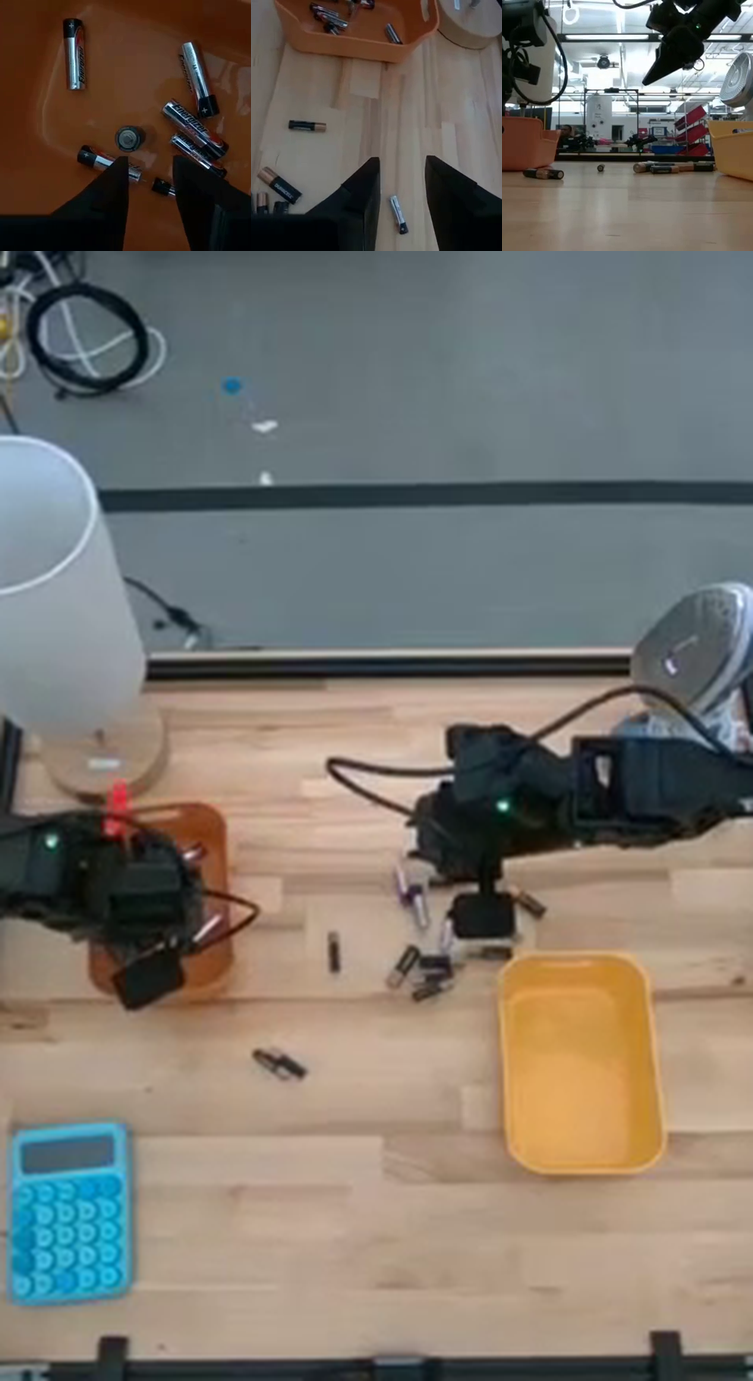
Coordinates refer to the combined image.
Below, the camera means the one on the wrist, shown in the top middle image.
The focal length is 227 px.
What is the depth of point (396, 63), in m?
0.348
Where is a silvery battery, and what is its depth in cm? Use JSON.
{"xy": [396, 214], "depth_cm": 25.8}
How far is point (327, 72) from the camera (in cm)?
30.9
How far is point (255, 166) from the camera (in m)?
0.242
